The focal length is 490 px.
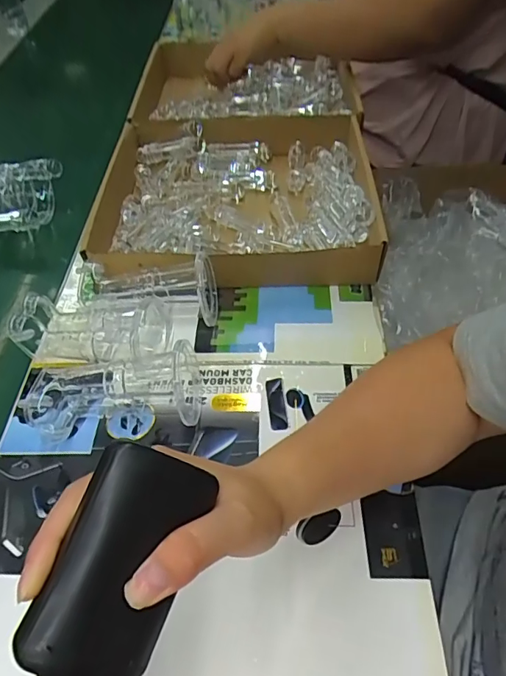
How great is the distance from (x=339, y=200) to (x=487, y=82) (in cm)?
48.9

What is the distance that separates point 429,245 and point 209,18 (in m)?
0.678

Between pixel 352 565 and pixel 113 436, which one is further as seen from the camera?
pixel 113 436

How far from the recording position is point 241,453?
0.402 m

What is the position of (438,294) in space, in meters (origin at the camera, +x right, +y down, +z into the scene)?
(0.274, -0.065, 0.724)

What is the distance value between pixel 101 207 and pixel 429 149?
0.623 metres

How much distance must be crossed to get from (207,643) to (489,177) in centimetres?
75.2

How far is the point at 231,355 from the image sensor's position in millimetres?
465

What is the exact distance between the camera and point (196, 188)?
0.617 m

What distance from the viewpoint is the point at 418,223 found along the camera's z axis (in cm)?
82.3

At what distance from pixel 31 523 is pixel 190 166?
482mm

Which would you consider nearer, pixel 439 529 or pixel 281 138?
pixel 439 529

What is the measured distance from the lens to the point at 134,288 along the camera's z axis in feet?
1.568

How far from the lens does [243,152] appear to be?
66.0 centimetres

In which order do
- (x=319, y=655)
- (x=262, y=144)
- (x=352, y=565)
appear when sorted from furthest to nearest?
(x=262, y=144) > (x=352, y=565) > (x=319, y=655)

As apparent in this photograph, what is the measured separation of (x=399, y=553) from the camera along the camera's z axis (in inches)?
13.59

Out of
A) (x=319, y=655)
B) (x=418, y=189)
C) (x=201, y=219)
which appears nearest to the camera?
(x=319, y=655)

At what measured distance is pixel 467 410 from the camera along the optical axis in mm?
355

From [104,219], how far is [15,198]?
0.458 ft

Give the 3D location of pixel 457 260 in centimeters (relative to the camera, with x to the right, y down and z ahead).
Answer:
(29.0, -11.0, 69.4)

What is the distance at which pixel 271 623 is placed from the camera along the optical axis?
315mm

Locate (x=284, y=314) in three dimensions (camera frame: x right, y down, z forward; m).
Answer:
(0.031, -0.023, 0.493)

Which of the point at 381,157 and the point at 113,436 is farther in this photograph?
the point at 381,157
